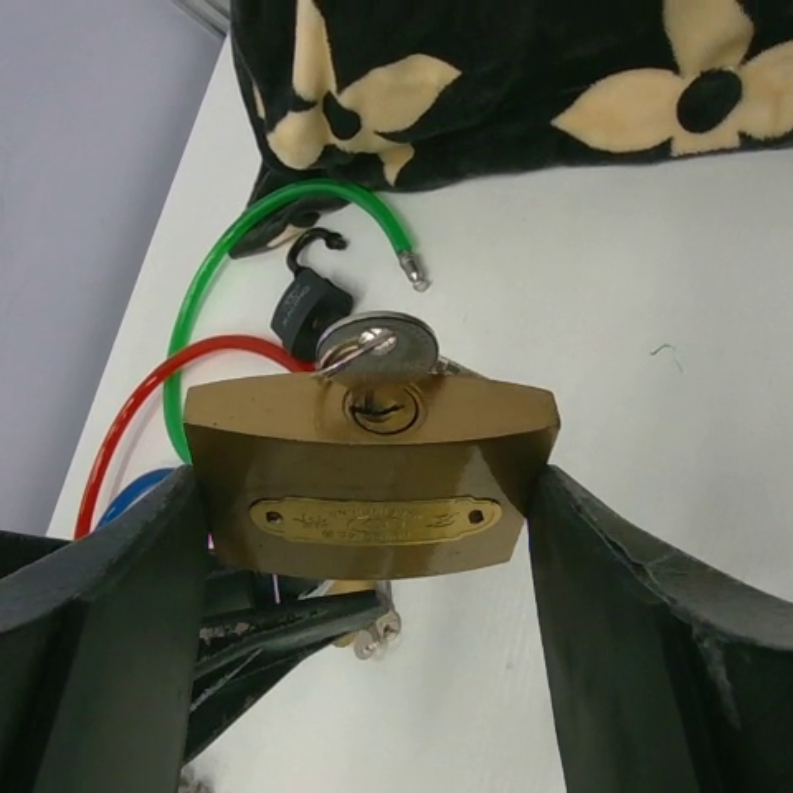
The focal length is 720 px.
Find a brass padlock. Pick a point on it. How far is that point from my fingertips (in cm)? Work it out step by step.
Where the fingertips would meet: pixel (372, 479), depth ~ 15.0 cm
Brass padlock: pixel (365, 483), depth ~ 12.5 cm
Ahead = object depth - fingertip depth = 12.5 - 15.0 = -2.5 cm
Right of the fingertips ~ -0.1 cm
Down from the fingertips ~ -0.2 cm
Straight-line distance = sqrt(ahead**2 + right**2 + down**2) = sqrt((-2.5)**2 + (-0.1)**2 + (-0.2)**2) = 2.5 cm
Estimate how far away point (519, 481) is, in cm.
12.9
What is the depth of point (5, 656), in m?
0.061
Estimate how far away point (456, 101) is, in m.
0.381
